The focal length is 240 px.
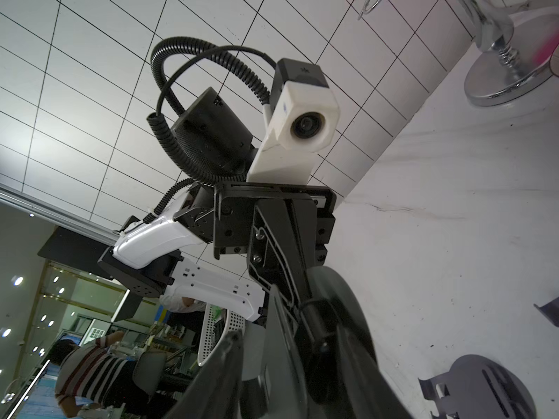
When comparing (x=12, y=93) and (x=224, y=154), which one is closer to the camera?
(x=224, y=154)

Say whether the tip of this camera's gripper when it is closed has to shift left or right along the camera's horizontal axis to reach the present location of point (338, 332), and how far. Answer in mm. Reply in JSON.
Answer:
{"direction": "right", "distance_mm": 20}

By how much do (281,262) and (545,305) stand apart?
30.7 cm

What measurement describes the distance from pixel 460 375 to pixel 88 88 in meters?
0.852

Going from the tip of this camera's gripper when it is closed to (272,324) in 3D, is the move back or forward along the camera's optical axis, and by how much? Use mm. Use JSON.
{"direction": "forward", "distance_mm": 28}

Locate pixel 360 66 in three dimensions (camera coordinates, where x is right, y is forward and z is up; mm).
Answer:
(208, 591, 340)

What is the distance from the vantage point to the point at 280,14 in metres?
0.528

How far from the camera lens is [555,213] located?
28.0cm

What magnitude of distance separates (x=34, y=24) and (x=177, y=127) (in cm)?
59.4

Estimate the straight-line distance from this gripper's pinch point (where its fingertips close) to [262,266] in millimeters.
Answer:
89

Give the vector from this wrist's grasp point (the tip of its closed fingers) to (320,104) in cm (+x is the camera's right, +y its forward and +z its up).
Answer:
(1.9, 3.5, 10.5)

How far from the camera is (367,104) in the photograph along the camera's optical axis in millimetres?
637

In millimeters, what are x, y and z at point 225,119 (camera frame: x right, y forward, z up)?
(-49, 214, 76)

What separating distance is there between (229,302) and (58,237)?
669mm

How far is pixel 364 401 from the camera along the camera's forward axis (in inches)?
2.55

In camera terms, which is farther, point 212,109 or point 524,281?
point 524,281

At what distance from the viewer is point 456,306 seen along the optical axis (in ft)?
1.073

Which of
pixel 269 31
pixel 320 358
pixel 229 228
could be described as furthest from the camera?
pixel 269 31

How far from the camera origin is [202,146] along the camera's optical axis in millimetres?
213

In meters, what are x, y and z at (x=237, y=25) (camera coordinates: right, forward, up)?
(-0.094, 0.530, 0.385)

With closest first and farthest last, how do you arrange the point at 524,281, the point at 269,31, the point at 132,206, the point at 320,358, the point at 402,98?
1. the point at 320,358
2. the point at 524,281
3. the point at 269,31
4. the point at 402,98
5. the point at 132,206

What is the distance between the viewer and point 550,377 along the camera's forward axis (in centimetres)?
23.0

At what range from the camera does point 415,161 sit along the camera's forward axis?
1.703ft

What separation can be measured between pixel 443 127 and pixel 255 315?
1.783 ft

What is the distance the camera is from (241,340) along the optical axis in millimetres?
92

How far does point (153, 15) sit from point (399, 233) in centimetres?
67.4

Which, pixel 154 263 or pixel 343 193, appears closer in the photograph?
pixel 154 263
